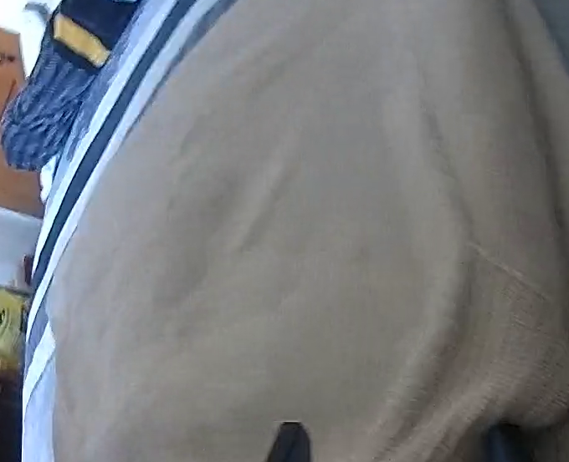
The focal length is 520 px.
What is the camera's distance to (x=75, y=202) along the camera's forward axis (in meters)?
0.698

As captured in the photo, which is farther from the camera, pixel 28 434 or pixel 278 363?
pixel 28 434

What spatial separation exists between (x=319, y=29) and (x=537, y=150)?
13.4 cm

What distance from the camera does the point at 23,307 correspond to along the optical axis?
1.699m

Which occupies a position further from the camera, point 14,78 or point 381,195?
point 14,78

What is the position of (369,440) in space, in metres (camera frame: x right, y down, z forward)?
(0.021, 0.055, 0.126)

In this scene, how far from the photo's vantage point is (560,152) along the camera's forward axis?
119 mm

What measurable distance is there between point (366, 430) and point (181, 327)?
120mm

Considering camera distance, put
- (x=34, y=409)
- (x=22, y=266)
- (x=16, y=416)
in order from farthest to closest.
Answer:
1. (x=22, y=266)
2. (x=16, y=416)
3. (x=34, y=409)

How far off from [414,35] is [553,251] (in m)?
0.094

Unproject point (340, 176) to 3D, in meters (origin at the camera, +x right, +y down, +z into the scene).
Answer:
(0.019, -0.019, 0.177)

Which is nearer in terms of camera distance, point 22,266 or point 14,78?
point 14,78

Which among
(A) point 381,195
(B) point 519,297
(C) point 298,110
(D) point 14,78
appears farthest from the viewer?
(D) point 14,78

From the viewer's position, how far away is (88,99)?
37.69 inches

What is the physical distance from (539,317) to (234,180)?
6.16 inches

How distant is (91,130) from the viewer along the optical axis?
0.772m

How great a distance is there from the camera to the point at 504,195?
11.6 cm

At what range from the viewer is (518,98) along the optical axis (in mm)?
128

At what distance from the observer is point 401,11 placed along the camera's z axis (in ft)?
0.581

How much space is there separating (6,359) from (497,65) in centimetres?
186.2

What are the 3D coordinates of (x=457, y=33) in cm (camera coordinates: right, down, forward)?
(5.0, -6.3, 14.4)

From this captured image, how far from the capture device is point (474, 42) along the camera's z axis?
0.139 m
